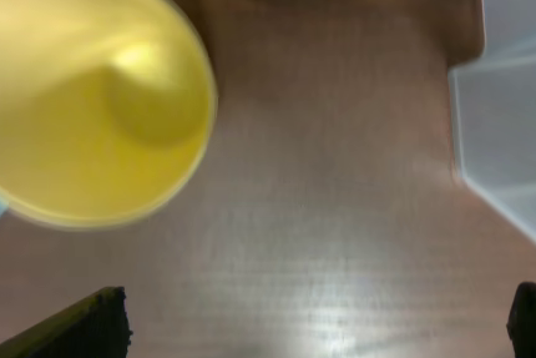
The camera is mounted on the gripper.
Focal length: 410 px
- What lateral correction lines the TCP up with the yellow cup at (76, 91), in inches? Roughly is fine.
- left 4 inches
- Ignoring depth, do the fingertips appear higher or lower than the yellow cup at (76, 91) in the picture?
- lower
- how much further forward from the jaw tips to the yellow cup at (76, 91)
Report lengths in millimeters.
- 90 millimeters
